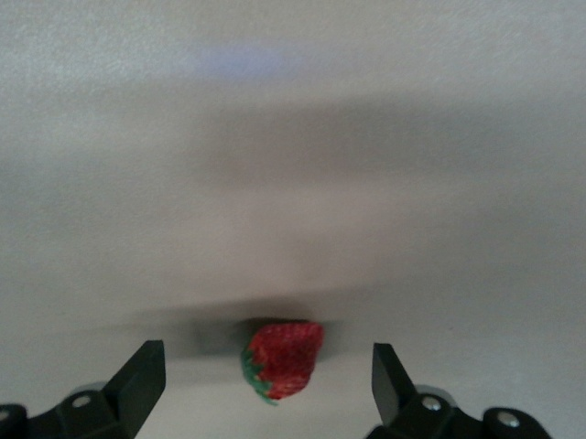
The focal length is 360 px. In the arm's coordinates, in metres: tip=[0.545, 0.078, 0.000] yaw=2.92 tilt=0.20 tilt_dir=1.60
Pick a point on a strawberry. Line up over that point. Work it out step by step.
Strawberry: at (279, 356)
Spot straight below the gripper: (272, 349)
Error right in the image ≈ 0.004 m
Error up in the image ≈ 0.007 m
Image right, in the arm's axes = (cos(yaw), sin(yaw)) = (cos(2.92), sin(2.92)) = (-0.976, 0.220)
Image up, in the arm's axes = (-sin(yaw), cos(yaw)) = (-0.220, -0.976)
Move = error right * image right + error up * image up = 0.004 * (-0.976, 0.220) + 0.007 * (-0.220, -0.976) = (-0.005, -0.006) m
Goal = tip + move = (0.545, 0.078) + (-0.005, -0.006) = (0.540, 0.072) m
Distance to move = sqrt((-0.005)^2 + (-0.006)^2) = 0.008 m
Lined up before moving (within 0.02 m)? 0.008 < 0.02, so yes
